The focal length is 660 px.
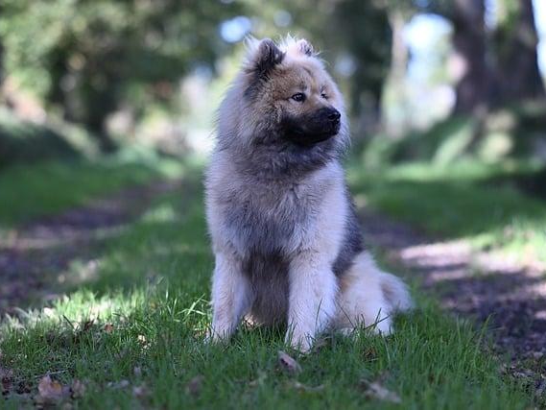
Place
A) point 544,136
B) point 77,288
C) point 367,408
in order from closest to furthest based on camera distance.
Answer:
1. point 367,408
2. point 77,288
3. point 544,136

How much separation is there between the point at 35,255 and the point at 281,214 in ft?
17.9

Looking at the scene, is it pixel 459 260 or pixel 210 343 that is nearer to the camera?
pixel 210 343

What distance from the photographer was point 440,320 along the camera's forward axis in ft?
15.6

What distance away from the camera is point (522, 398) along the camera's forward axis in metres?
3.33

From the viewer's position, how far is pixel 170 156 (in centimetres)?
3766

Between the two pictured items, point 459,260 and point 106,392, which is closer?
point 106,392

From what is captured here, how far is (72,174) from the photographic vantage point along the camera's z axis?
17645 millimetres

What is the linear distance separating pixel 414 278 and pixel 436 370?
3.34 m

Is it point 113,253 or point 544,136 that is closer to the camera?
point 113,253

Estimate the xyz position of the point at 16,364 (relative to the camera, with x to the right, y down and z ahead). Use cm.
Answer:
(-150, 93, 385)

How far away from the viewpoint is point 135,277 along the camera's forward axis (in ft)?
19.7

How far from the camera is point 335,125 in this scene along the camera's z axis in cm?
424

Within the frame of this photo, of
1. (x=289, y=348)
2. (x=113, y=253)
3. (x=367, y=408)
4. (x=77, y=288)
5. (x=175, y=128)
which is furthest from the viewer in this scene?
(x=175, y=128)

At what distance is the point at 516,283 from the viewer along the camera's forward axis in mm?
7154

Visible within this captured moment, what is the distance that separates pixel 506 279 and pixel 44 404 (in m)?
5.59

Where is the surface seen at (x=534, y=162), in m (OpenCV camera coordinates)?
(5.79, -0.94, 14.57)

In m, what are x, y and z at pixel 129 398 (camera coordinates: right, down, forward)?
(-0.66, 0.89, 3.02)

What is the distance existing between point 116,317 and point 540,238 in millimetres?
5693

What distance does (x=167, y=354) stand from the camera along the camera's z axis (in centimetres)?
365

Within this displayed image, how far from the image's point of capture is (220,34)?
33.5 m

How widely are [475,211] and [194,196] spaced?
7.07 metres

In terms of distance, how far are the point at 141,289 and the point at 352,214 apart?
1.84 m
